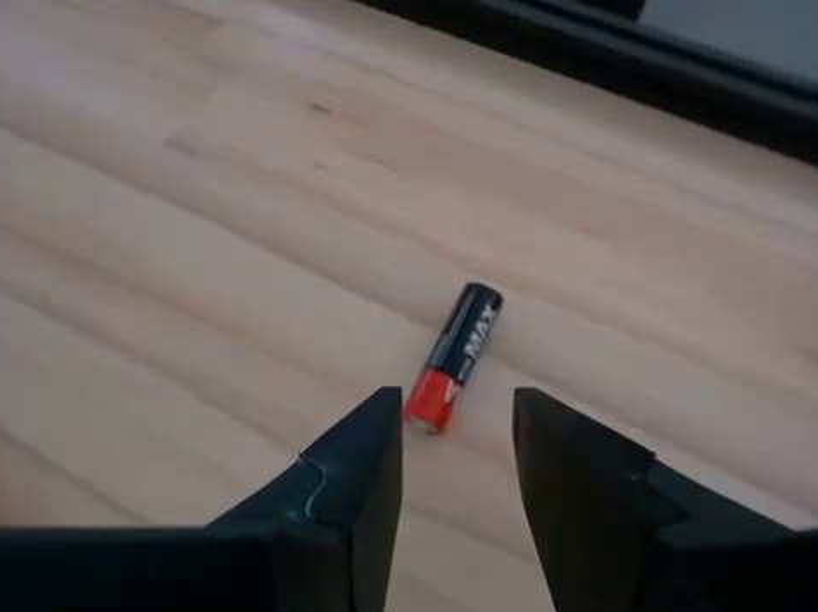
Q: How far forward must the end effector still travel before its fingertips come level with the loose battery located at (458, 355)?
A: 6.0 cm
